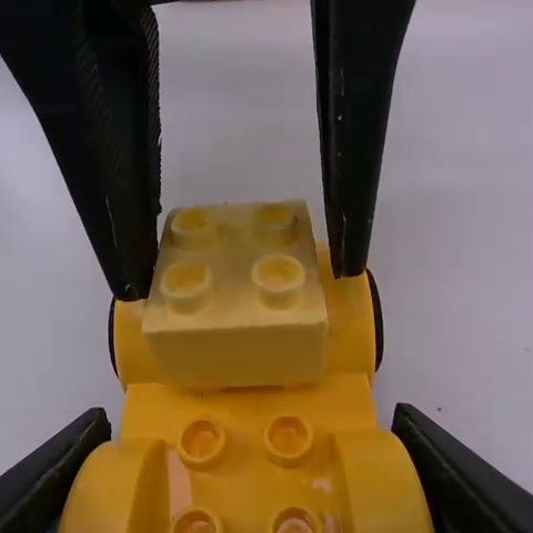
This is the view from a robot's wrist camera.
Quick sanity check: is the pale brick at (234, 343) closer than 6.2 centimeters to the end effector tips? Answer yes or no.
Yes.

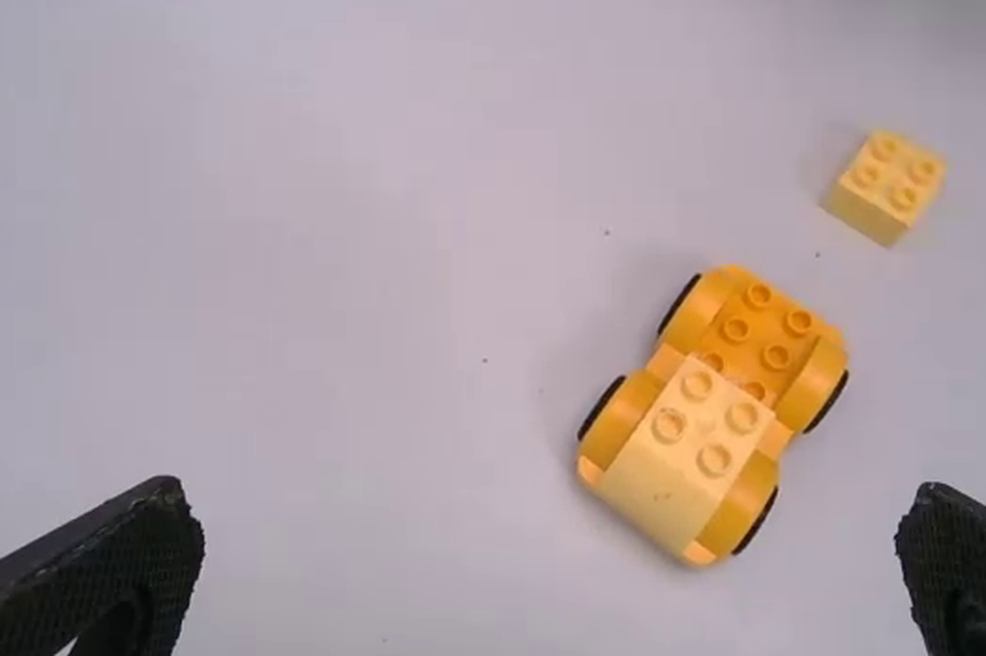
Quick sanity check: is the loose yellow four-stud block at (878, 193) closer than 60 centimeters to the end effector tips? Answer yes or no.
Yes.

